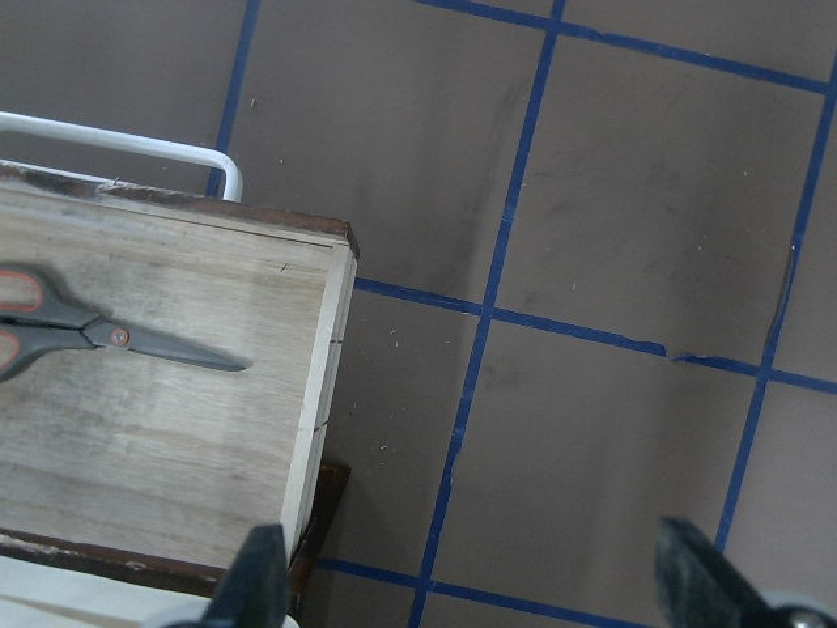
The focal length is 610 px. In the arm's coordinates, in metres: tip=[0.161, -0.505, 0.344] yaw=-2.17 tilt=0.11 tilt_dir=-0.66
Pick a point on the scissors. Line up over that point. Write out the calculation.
Scissors: at (39, 323)
Where the gripper would land: (437, 389)
Gap right in the picture ~ -0.253 m
Gap up in the picture ~ 0.061 m
Picture right, in the arm's axes = (cos(yaw), sin(yaw)) = (cos(-2.17), sin(-2.17)) = (-0.564, -0.826)
Picture up, in the arm's axes = (-sin(yaw), cos(yaw)) = (0.826, -0.564)
Move = gap right * picture right + gap up * picture up = -0.253 * (-0.564, -0.826) + 0.061 * (0.826, -0.564) = (0.193, 0.175) m
New position = tip + move = (0.161, -0.505) + (0.193, 0.175) = (0.354, -0.330) m
Distance to move = sqrt(0.193**2 + 0.175**2) = 0.261 m
Already lined up (within 0.02 m)? 0.261 >= 0.02, so no
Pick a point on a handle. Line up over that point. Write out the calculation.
Handle: at (16, 123)
Where the gripper would land: (437, 389)
Gap right in the picture ~ -0.252 m
Gap up in the picture ~ 0.181 m
Picture right, in the arm's axes = (cos(yaw), sin(yaw)) = (cos(-2.17), sin(-2.17)) = (-0.564, -0.826)
Picture up, in the arm's axes = (-sin(yaw), cos(yaw)) = (0.826, -0.564)
Move = gap right * picture right + gap up * picture up = -0.252 * (-0.564, -0.826) + 0.181 * (0.826, -0.564) = (0.292, 0.106) m
New position = tip + move = (0.161, -0.505) + (0.292, 0.106) = (0.453, -0.399) m
Distance to move = sqrt(0.292**2 + 0.106**2) = 0.311 m
Already lined up (within 0.02 m)? 0.311 >= 0.02, so no
